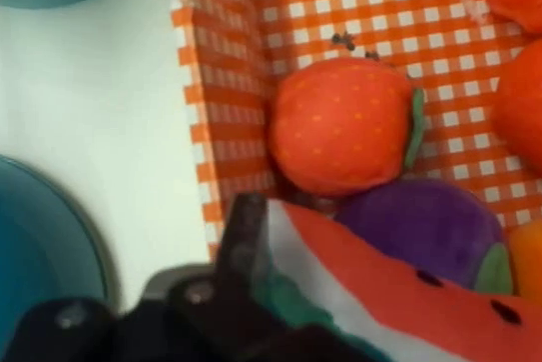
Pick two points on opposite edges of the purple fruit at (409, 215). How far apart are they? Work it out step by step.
Physical size ~ 4.7 cm
Endpoints: (360, 195), (496, 252)
Apparent size = sqrt((496 - 360)**2 + (252 - 195)**2) = 147 px
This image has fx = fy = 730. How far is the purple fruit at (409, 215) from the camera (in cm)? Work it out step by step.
Depth = focal length * physical size / apparent size = 730 * 4.7 / 147 = 23.3 cm
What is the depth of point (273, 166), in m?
0.251
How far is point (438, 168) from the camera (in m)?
0.283
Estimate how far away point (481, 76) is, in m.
0.286
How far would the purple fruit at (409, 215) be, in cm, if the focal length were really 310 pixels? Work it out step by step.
Depth = focal length * physical size / apparent size = 310 * 4.7 / 147 = 9.9 cm
